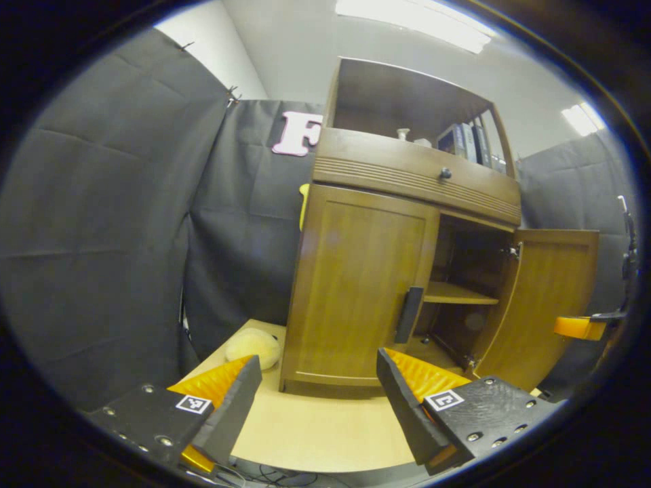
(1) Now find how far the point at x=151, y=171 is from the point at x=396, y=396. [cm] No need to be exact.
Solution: 101 cm
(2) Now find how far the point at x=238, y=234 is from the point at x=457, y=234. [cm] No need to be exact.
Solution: 96 cm
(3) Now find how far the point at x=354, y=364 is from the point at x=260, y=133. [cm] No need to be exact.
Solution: 120 cm
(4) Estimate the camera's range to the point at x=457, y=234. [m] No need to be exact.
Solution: 0.78 m
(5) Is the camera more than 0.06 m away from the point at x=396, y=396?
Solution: yes
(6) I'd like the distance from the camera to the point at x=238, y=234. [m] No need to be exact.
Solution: 0.94 m
